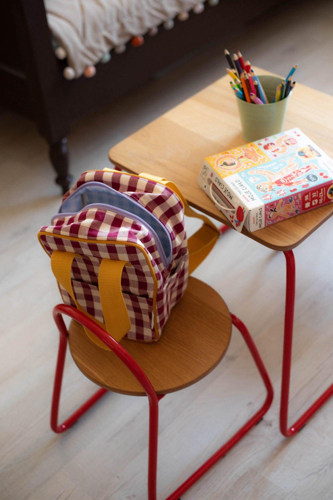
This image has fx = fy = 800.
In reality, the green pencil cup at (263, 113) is 9 centimetres wide.
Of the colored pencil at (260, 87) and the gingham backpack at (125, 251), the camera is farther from the colored pencil.
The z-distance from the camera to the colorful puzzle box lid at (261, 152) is 141 centimetres.
